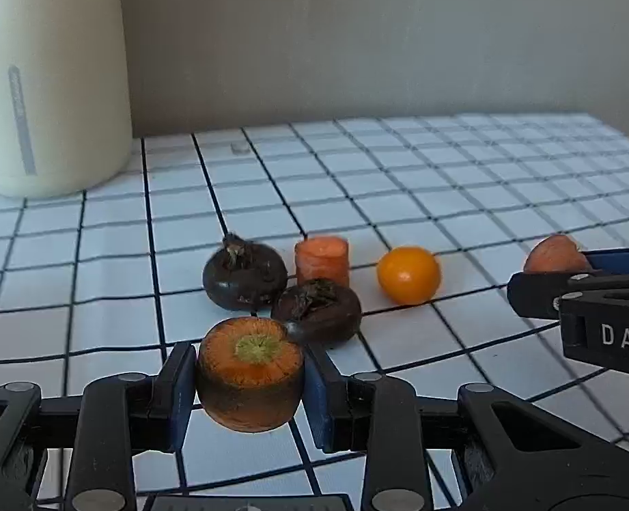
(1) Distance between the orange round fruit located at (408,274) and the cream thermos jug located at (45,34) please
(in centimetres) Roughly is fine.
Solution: 28 centimetres.
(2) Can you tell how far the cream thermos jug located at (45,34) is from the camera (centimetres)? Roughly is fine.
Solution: 29 centimetres.
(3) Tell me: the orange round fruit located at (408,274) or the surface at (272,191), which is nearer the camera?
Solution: The orange round fruit located at (408,274).
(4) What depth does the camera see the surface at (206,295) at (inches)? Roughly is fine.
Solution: 11 inches.
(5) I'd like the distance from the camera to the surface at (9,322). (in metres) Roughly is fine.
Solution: 0.24 metres.
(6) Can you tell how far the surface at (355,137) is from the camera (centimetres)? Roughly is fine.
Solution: 48 centimetres.
